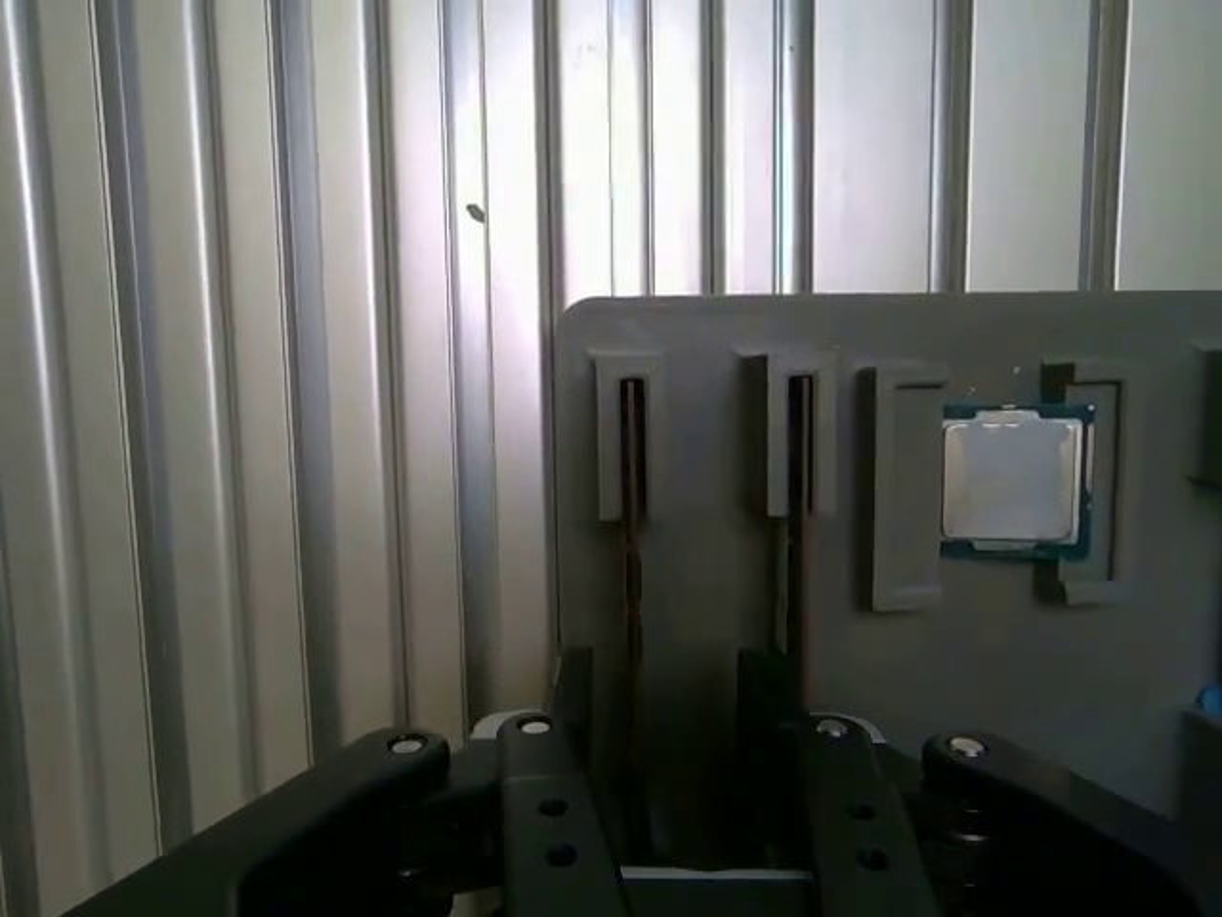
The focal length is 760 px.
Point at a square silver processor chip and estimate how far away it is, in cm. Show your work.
Position in the image: (1012, 459)
Endpoints: (944, 479), (1083, 479)
Size in pixels = 1083 - 944 = 139 px
True size: about 3.1 cm
Distance from the camera = focal length * true size / size in pixels = 760 * 3.1 / 139 = 16.9 cm
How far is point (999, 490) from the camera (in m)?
0.178
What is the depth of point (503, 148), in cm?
18.0
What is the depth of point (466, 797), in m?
0.102
